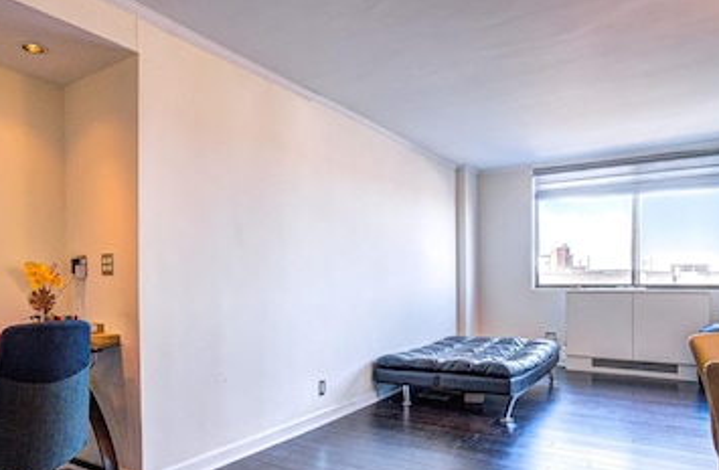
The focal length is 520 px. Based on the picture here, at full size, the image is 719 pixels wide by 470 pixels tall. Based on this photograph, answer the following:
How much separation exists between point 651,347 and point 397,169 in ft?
11.6

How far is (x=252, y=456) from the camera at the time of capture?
10.7 ft

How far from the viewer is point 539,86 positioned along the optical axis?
4.25 meters

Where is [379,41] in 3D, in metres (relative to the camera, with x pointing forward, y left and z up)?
(3.35, -0.09, 1.15)

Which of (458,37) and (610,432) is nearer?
(458,37)

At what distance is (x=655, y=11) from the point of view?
3.14 m

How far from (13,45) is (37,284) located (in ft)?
4.23

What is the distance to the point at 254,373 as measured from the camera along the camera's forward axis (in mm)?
3402

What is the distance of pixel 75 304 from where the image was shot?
3.00m

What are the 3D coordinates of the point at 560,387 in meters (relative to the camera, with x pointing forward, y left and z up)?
(5.65, -2.05, -1.63)

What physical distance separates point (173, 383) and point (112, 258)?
2.64 ft

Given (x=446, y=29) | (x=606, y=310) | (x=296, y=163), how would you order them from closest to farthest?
(x=446, y=29) < (x=296, y=163) < (x=606, y=310)

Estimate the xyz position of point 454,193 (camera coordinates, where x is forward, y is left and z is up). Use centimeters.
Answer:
(712, -118, 51)

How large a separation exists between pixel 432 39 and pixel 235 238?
1.70 meters

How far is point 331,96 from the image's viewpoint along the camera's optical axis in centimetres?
428

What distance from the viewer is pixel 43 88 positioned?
3.13 m

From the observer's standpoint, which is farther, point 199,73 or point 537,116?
point 537,116

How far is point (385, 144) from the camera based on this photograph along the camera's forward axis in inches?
212

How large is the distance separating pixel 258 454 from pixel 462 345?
2.96 metres

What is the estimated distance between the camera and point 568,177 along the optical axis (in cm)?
713

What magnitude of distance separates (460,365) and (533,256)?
311 centimetres

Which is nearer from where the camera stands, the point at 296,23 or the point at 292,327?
the point at 296,23

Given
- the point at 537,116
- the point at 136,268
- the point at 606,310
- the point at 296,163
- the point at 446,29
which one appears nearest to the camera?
the point at 136,268
